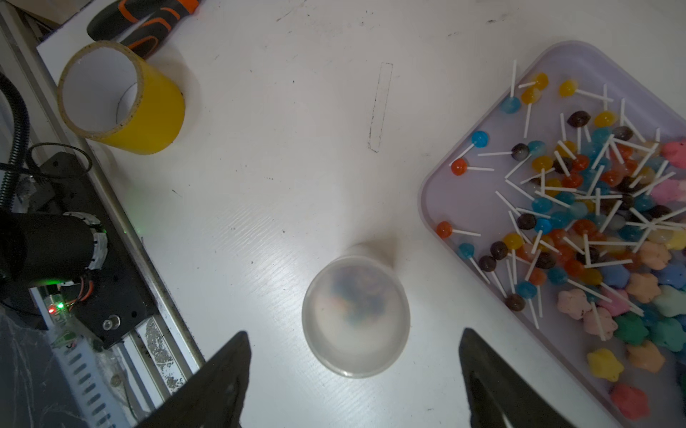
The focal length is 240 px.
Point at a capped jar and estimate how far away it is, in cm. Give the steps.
Location: (356, 334)
Endpoints: (310, 349), (402, 285)
Apparent size = sqrt((402 - 310)^2 + (349 - 285)^2) = 112 px
Real size ≈ 5.5 cm
Distance from the camera = focal length * real size / apparent size = 240 * 5.5 / 112 = 11.8 cm
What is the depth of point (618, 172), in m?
0.213
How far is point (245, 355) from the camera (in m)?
0.092
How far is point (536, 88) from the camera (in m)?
0.227
